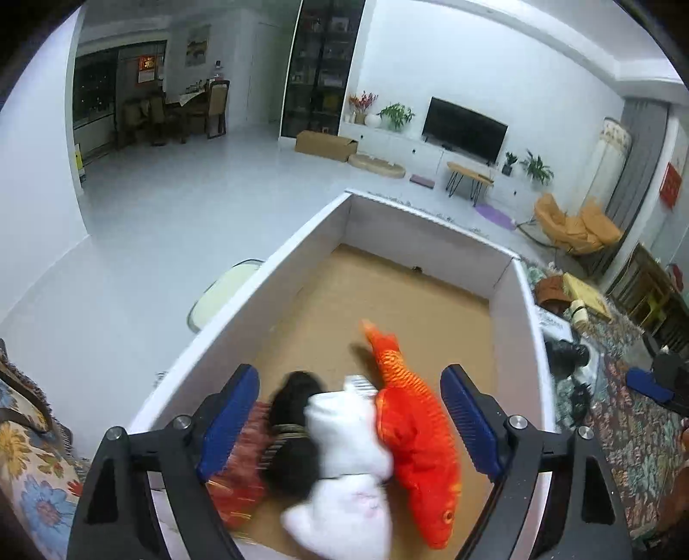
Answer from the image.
Input: Check whether the distance from the camera to the black rolled cloth at x=289, y=431 exceeds 0.08 m. Return a boolean.
Output: True
Input: Check whether the distance from the camera to the white box at x=302, y=241 exceeds 0.17 m. Return a boolean.
Output: True
Input: Check whether the distance from the camera to the surface at x=296, y=192 exceeds 1.1 m. Return a boolean.
Output: True
Input: Check whether the distance from the camera to the orange plush fish at x=414, y=427 exceeds 0.24 m. Return a boolean.
Output: False
Input: Check whether the distance from the camera to the white soft toy at x=349, y=452 exceeds 0.3 m. Return a boolean.
Output: False
Input: Check whether the distance from the camera to the surface at x=269, y=79 exceeds 5.6 m. Return a boolean.
Output: False
Input: depth of the surface at x=232, y=104
Roughly is fine.
Output: 2.8 m or so.
